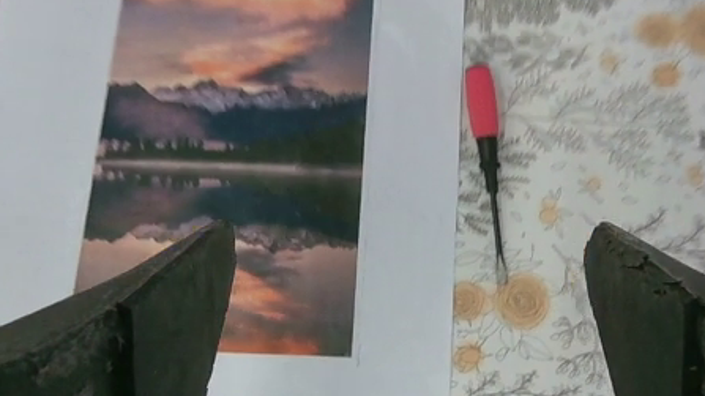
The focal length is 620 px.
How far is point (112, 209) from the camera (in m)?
0.453
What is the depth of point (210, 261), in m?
0.132
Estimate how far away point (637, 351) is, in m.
0.118
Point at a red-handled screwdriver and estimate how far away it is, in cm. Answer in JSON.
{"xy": [480, 92], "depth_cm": 45.7}
